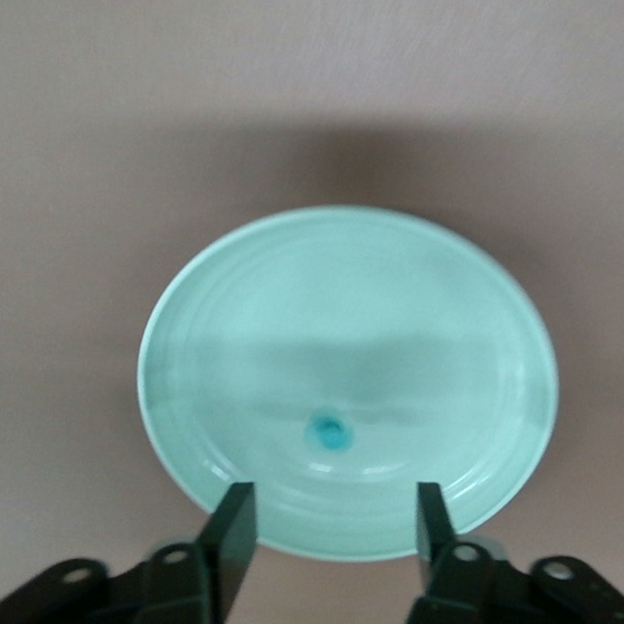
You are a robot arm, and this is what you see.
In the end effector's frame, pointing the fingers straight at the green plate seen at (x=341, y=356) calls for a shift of 3 mm to the left and 34 mm up.
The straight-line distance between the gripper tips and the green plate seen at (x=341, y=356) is 100 mm.
